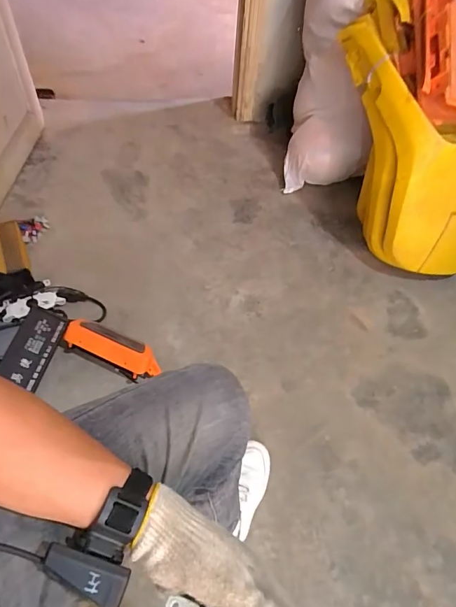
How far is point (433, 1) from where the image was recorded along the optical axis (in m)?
1.096

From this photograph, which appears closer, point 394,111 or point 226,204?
point 394,111

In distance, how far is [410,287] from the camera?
1.225 m

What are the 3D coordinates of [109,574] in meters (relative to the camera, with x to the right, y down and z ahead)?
(-0.096, 0.218, 0.308)

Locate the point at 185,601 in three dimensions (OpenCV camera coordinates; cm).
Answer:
(-3.7, 25.4, 33.2)

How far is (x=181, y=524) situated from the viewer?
1.067 feet

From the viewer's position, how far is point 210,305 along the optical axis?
1097 millimetres

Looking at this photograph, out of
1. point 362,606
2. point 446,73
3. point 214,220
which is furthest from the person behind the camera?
point 214,220

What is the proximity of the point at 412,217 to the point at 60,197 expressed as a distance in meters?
1.125

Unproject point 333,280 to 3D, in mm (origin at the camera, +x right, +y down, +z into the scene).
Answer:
(309, -70, 1211)

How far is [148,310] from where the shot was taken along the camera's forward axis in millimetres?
1059

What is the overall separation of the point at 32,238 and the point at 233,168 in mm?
828

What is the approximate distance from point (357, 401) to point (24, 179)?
1.309 meters

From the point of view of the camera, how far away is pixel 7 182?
4.289ft

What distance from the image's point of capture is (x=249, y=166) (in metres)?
1.618

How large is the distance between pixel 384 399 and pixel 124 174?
113.4 centimetres

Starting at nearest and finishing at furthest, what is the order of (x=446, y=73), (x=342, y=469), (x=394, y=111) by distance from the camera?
(x=342, y=469)
(x=446, y=73)
(x=394, y=111)

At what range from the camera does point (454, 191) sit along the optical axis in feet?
3.539

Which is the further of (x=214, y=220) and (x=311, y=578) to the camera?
(x=214, y=220)

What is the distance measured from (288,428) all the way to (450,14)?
3.460 ft

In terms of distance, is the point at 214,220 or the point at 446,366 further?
the point at 214,220

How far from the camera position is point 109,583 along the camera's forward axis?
30.6 cm

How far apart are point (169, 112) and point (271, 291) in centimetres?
122.9
